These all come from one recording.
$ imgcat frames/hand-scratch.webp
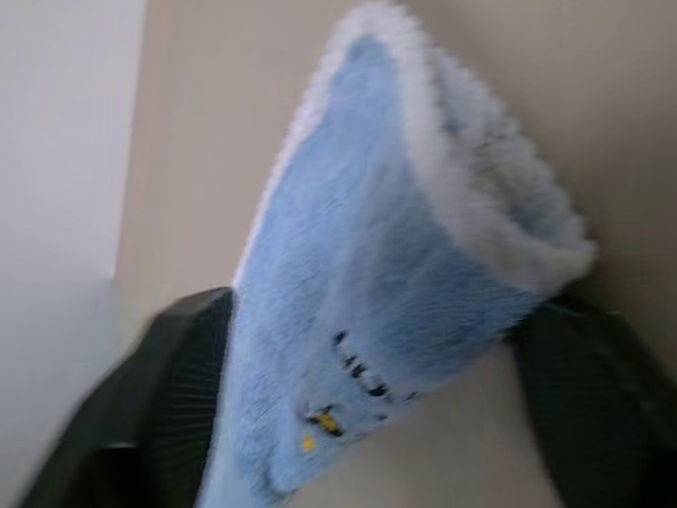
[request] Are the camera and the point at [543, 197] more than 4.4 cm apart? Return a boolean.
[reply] true
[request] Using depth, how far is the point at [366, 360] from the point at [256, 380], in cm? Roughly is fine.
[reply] 6 cm
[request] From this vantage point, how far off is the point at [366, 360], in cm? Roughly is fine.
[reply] 10 cm
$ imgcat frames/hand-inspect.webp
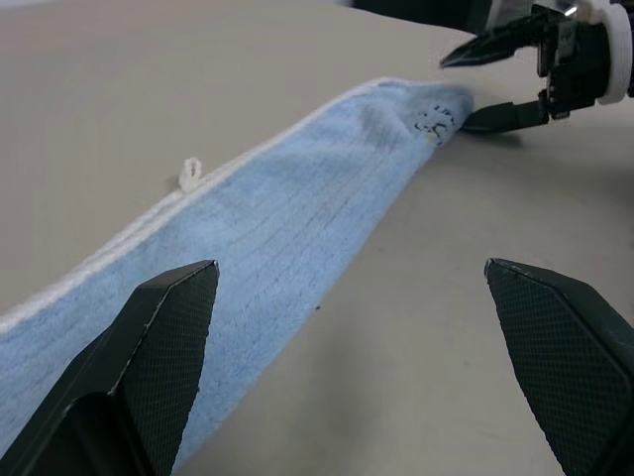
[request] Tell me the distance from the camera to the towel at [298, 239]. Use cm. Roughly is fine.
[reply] 21 cm
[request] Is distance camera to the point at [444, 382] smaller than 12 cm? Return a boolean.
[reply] false
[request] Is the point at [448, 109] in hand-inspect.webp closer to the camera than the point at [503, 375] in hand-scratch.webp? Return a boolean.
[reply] false
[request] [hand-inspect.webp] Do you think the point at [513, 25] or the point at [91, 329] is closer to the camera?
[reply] the point at [91, 329]
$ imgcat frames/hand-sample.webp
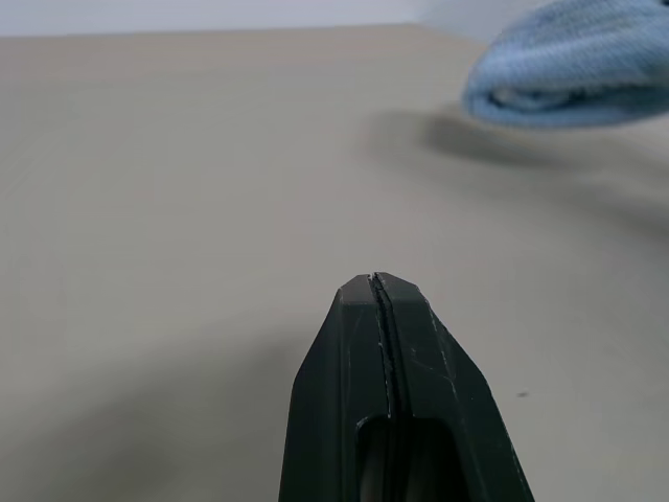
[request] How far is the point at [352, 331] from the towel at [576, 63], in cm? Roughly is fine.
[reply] 24 cm
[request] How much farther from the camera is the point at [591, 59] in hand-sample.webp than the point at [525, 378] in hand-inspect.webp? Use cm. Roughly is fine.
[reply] 14 cm
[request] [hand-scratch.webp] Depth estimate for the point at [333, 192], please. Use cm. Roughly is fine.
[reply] 12 cm
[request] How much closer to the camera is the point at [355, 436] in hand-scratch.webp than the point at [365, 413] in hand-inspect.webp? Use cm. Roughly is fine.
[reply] 3 cm
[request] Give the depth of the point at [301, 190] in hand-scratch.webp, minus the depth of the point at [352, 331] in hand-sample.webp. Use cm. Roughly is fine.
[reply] 6 cm
